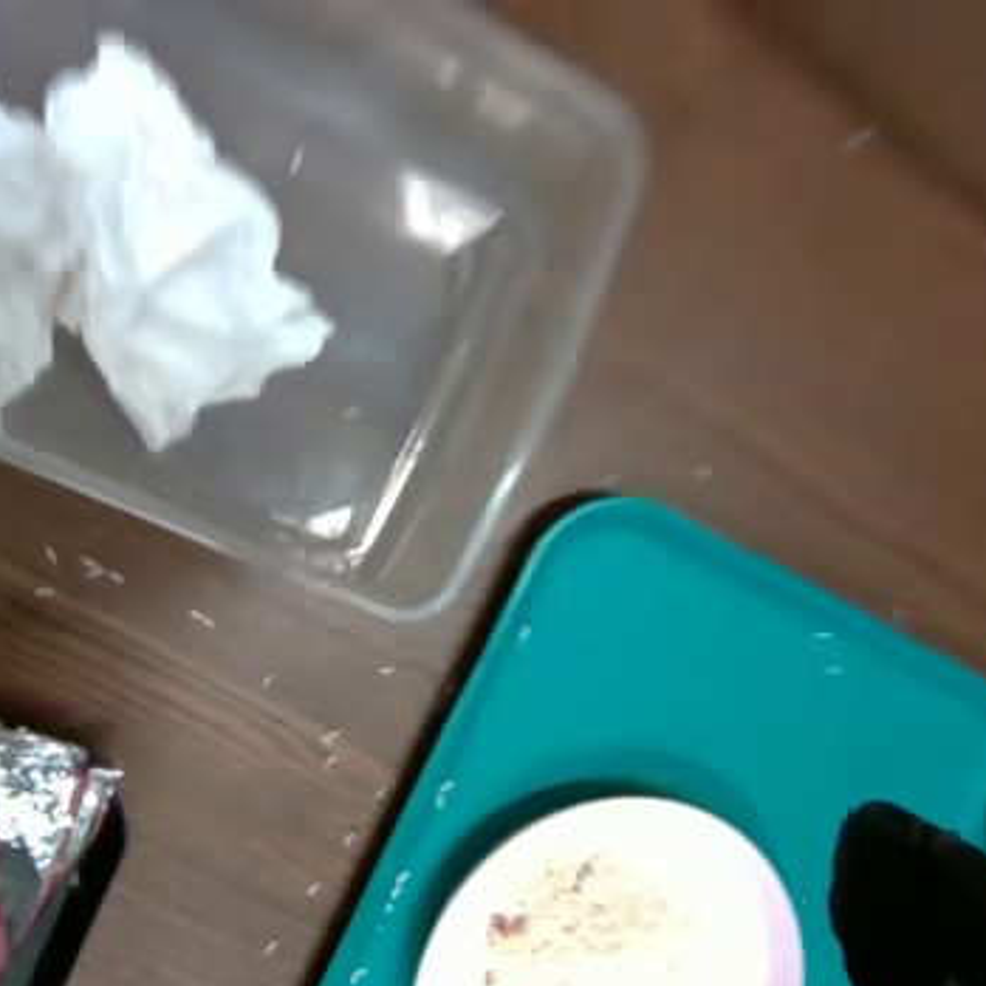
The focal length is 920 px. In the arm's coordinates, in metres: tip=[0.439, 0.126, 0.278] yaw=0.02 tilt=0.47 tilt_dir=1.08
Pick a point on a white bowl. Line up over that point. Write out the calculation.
White bowl: pixel (713, 871)
Where the gripper would land: (227, 553)
Error right in the picture ≈ 0.216 m
Error up in the picture ≈ -0.147 m
Picture right, in the arm's axes = (cos(yaw), sin(yaw)) = (cos(0.02), sin(0.02)) = (1.000, 0.020)
Picture up, in the arm's axes = (-sin(yaw), cos(yaw)) = (-0.020, 1.000)
Move = error right · picture right + error up · picture up = 0.216 · (1.000, 0.020) + (-0.147) · (-0.020, 1.000) = (0.219, -0.143) m
New position = tip + move = (0.439, 0.126) + (0.219, -0.143) = (0.658, -0.017) m
Length of the move = √(0.219² + (-0.143)²) = 0.262 m
Lined up before the move (within 0.02 m)? 0.262 ≥ 0.02, so no
